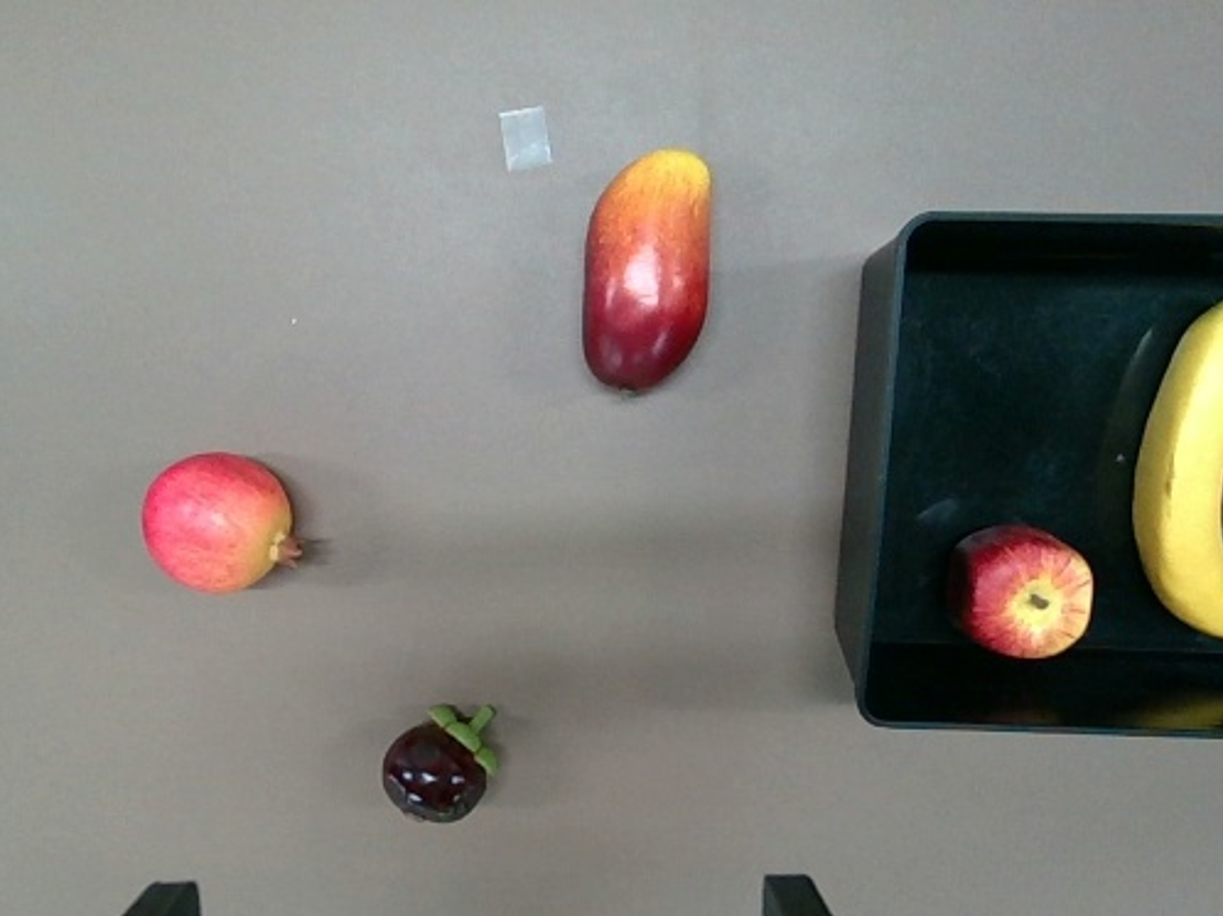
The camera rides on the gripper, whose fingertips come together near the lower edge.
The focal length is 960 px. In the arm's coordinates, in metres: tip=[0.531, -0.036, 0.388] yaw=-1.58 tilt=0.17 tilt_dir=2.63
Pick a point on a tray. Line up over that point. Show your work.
Tray: at (882, 458)
Spot straight below the gripper: (586, 488)
Error right in the picture ≈ 0.146 m
Error up in the picture ≈ 0.028 m
Picture right, in the arm's axes = (cos(yaw), sin(yaw)) = (cos(-1.58), sin(-1.58)) = (-0.009, -1.000)
Picture up, in the arm's axes = (-sin(yaw), cos(yaw)) = (1.000, -0.009)
Move = error right × picture right + error up × picture up = 0.146 × (-0.009, -1.000) + 0.028 × (1.000, -0.009) = (0.027, -0.146) m
New position = tip + move = (0.531, -0.036) + (0.027, -0.146) = (0.558, -0.182) m
Distance to move = √(0.027² + (-0.146)²) = 0.148 m
Lined up to begin with (within 0.02 m)? 0.148 ≥ 0.02, so no
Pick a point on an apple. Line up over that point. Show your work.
Apple: at (1022, 590)
Spot straight below the gripper: (586, 488)
Error right in the picture ≈ 0.226 m
Error up in the picture ≈ -0.044 m
Picture right, in the arm's axes = (cos(yaw), sin(yaw)) = (cos(-1.58), sin(-1.58)) = (-0.009, -1.000)
Picture up, in the arm's axes = (-sin(yaw), cos(yaw)) = (1.000, -0.009)
Move = error right × picture right + error up × picture up = 0.226 × (-0.009, -1.000) + (-0.044) × (1.000, -0.009) = (-0.046, -0.226) m
New position = tip + move = (0.531, -0.036) + (-0.046, -0.226) = (0.485, -0.262) m
Distance to move = √((-0.046)² + (-0.226)²) = 0.231 m
Lined up to begin with (within 0.02 m)? 0.231 ≥ 0.02, so no
